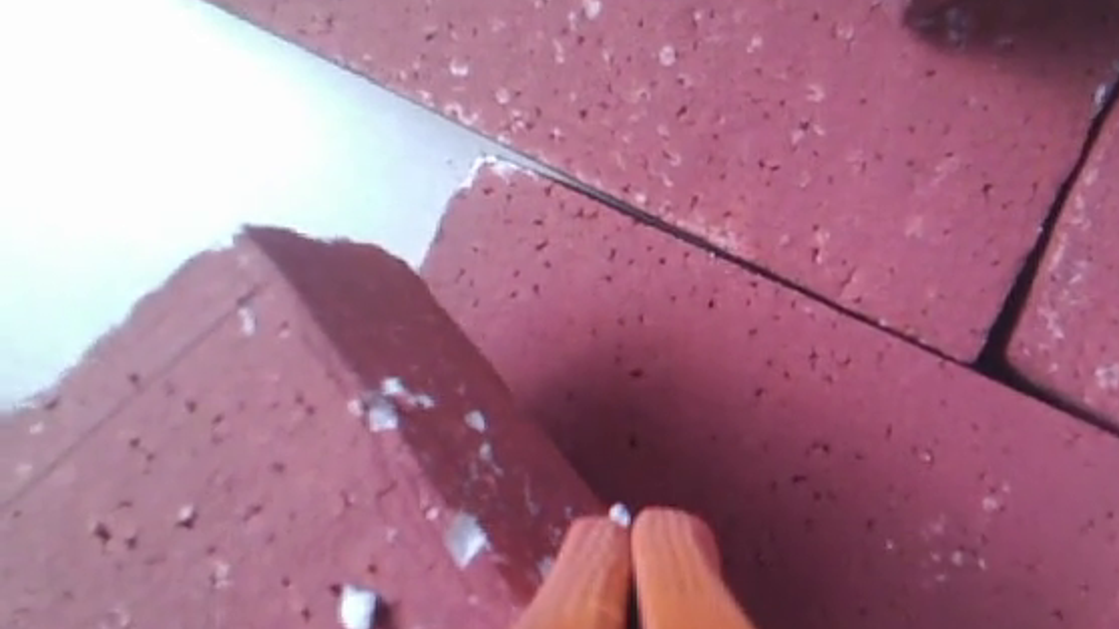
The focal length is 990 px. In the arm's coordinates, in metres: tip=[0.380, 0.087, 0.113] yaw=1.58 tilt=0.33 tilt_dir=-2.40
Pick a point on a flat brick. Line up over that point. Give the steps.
Flat brick: at (903, 551)
Where the gripper would land: (723, 442)
Error right in the picture ≈ 0.037 m
Error up in the picture ≈ -0.019 m
Picture right, in the arm's axes = (cos(yaw), sin(yaw)) = (cos(1.58), sin(1.58)) = (-0.009, 1.000)
Picture up, in the arm's axes = (-sin(yaw), cos(yaw)) = (-1.000, -0.009)
Move = error right · picture right + error up · picture up = 0.037 · (-0.009, 1.000) + (-0.019) · (-1.000, -0.009) = (0.019, 0.037) m
Goal = tip + move = (0.380, 0.087) + (0.019, 0.037) = (0.399, 0.124) m
Distance to move = √(0.019² + 0.037²) = 0.042 m
Lined up already (within 0.02 m)? 0.042 ≥ 0.02, so no
